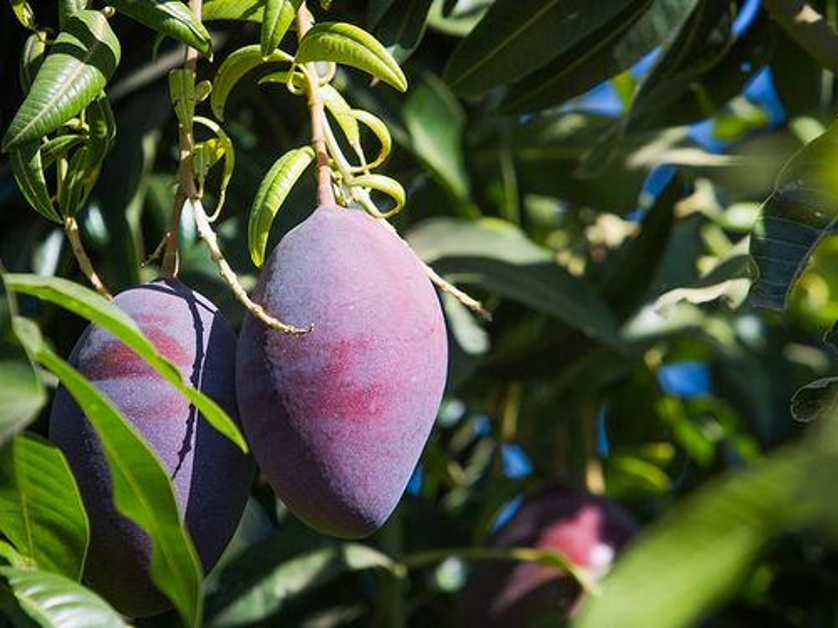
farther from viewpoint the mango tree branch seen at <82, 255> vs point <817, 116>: Point <817, 116>
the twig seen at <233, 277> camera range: 0.938 m
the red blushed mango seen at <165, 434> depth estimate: 0.931 m
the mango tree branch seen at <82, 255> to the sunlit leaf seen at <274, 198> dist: 0.075 m
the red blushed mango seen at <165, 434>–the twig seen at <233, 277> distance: 0.057 m
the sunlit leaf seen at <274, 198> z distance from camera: 0.972 m
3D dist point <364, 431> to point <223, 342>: 0.065 m
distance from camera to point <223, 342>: 0.961 m
